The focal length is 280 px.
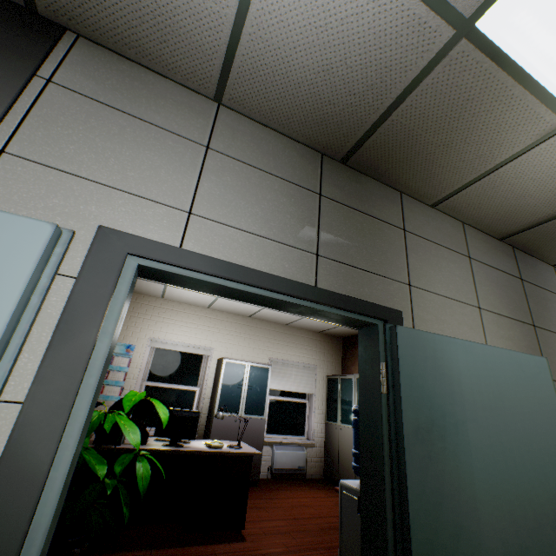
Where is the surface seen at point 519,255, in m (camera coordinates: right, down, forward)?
(2.61, -0.24, 3.01)

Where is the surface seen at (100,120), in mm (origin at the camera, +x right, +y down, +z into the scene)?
(-935, -830, 1463)

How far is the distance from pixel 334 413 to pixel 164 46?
685cm

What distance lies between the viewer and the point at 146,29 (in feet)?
4.91

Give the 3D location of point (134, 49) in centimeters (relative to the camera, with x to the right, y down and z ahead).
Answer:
(-82, -131, 159)

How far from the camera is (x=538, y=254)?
3.06 metres

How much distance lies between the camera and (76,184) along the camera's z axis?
1.31 metres

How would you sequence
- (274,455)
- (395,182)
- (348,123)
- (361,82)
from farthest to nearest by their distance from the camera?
(274,455) → (395,182) → (348,123) → (361,82)

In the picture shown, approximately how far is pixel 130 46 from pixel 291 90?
94cm

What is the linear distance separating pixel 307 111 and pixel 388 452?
213 cm

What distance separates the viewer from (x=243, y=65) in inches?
63.4

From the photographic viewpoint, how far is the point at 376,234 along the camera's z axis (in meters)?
2.11

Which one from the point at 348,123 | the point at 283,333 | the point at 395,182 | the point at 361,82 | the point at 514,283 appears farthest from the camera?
the point at 283,333

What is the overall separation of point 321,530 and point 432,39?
5.14m

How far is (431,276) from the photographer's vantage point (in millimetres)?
2236

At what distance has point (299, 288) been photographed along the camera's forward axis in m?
1.63

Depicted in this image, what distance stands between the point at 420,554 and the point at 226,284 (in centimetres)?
161

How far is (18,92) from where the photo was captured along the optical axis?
1.31 m

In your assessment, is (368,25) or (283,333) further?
(283,333)

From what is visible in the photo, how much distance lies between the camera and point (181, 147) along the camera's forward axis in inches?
63.9

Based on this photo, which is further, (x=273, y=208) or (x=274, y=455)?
(x=274, y=455)

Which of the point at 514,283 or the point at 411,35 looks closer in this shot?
the point at 411,35

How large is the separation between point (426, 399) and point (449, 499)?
1.61 ft
